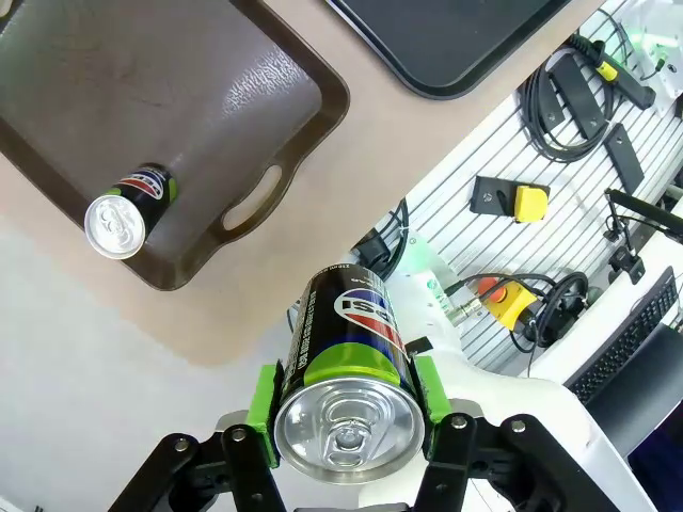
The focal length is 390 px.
point (338, 365) depth:
11.3 centimeters
point (602, 266) distance to camera:
72.1 centimeters
estimated depth of point (280, 442):
11.1 centimeters
